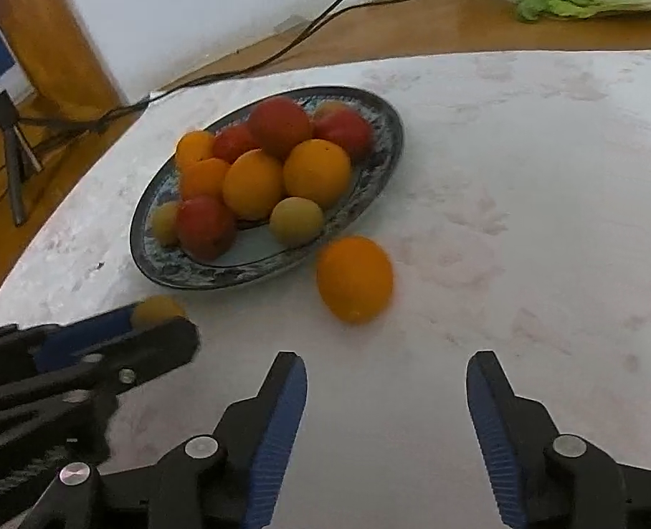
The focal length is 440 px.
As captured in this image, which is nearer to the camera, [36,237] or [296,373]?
[296,373]

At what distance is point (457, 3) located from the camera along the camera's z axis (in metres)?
0.396

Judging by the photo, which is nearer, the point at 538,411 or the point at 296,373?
the point at 538,411

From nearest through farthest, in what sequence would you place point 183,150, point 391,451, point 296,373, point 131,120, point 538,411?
point 538,411, point 296,373, point 391,451, point 183,150, point 131,120

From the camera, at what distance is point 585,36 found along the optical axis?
0.943 feet

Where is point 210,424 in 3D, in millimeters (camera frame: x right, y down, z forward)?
(-51, 68, 178)

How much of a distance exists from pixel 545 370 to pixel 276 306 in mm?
122

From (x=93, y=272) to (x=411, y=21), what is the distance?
0.370m

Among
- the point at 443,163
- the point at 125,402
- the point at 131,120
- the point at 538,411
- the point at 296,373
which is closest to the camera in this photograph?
the point at 538,411

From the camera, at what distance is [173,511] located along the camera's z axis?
6.3cm

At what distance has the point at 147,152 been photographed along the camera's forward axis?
373mm

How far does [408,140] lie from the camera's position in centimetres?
25.5

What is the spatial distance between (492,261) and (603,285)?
0.050 metres

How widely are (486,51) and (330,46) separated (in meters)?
0.168

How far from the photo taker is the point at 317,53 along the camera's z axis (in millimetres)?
406

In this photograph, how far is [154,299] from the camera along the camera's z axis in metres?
0.173

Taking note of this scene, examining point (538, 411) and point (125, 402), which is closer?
point (538, 411)

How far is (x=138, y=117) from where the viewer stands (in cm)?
46.9

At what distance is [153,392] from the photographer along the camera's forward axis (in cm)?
19.8

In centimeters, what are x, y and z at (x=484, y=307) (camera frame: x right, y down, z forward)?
(6.3, 1.8, 16.9)

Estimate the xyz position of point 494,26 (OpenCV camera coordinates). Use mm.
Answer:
(147, -217, 339)

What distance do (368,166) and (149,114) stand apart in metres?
0.323

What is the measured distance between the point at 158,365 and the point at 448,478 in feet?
0.345
